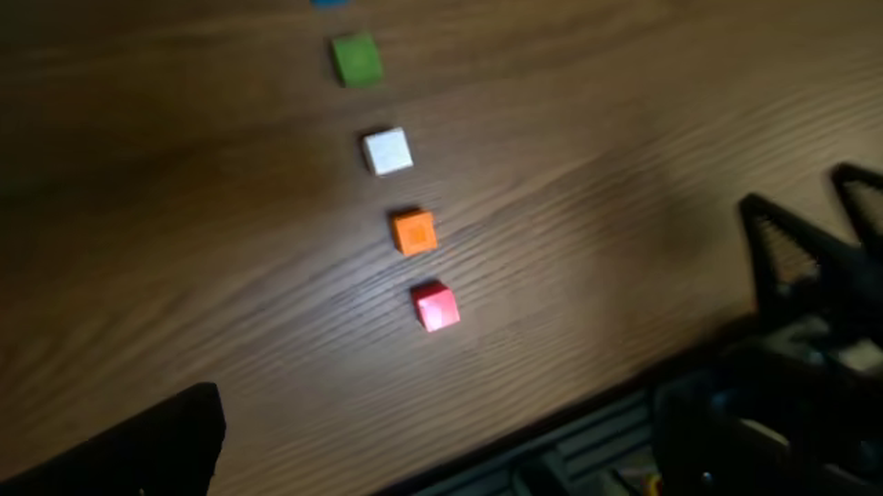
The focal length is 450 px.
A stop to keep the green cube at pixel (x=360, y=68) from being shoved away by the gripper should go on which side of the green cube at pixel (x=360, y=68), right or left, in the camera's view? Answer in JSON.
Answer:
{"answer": "left"}
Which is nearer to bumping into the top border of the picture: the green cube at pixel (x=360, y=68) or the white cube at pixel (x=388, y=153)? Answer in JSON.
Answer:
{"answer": "the green cube"}
